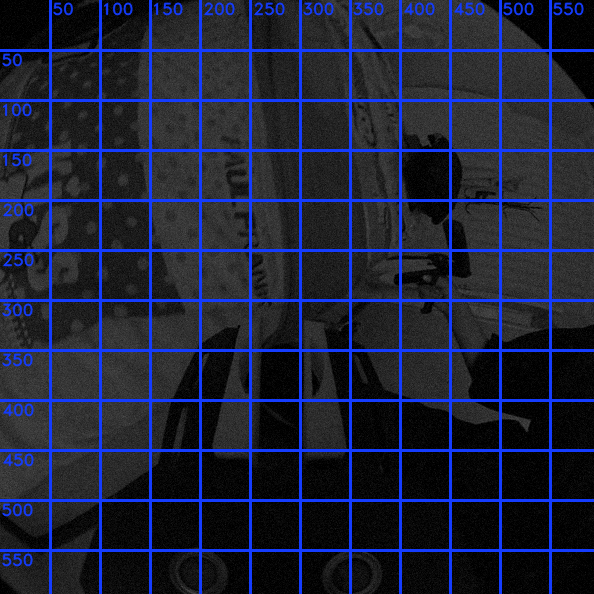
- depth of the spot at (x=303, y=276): 26 cm.
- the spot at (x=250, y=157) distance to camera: 19 cm.
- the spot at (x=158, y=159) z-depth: 12 cm.
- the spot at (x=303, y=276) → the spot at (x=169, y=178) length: 18 cm.
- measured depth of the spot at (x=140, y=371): 12 cm.
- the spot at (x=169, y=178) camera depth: 13 cm.
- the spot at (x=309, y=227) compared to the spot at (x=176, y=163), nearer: The spot at (x=176, y=163).
